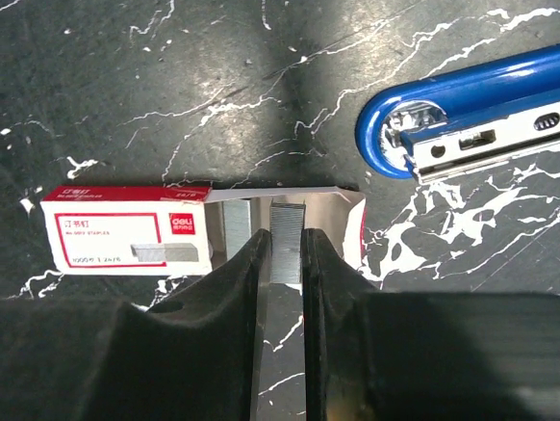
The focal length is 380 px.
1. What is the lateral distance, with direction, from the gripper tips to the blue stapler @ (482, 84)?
74 millimetres right
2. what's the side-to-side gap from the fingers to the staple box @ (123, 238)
70 millimetres left
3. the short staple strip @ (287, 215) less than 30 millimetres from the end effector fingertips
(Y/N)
Y
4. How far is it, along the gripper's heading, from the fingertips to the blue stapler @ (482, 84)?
~37 millimetres
